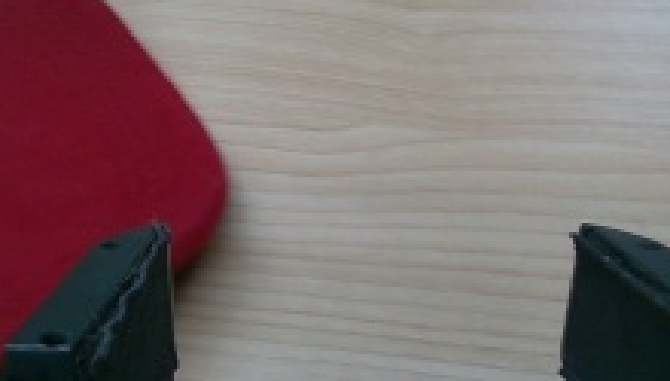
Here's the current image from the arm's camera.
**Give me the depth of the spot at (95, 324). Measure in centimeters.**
7.1 cm

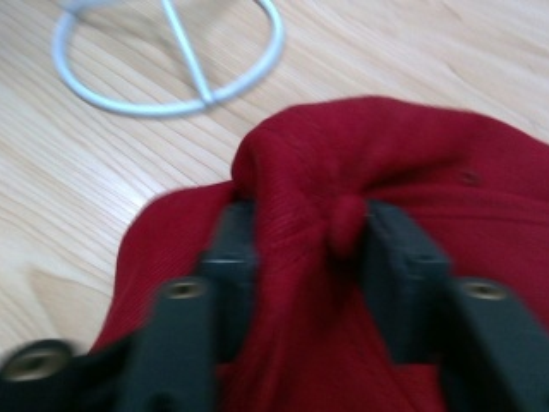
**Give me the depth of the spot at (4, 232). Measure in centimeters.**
16.3 cm

